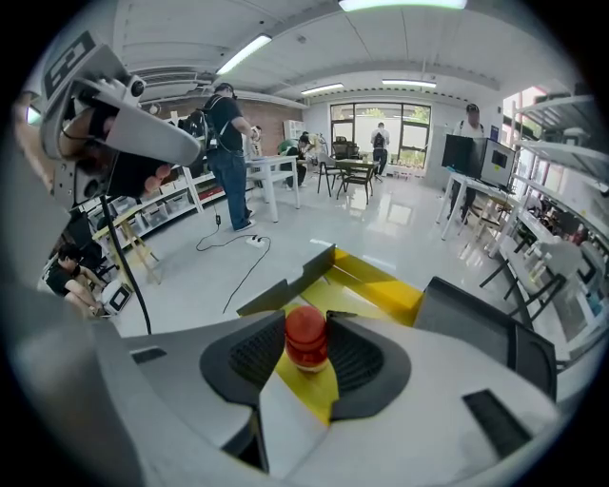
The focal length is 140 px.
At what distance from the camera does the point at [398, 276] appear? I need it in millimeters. 1090 mm
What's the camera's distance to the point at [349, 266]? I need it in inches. 10.4 in
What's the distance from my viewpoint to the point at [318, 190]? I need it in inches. 114.0 in
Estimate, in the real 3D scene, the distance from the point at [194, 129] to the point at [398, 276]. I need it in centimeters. 394.3 cm
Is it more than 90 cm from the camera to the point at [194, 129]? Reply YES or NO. YES
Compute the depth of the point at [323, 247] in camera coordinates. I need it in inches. 58.0 in
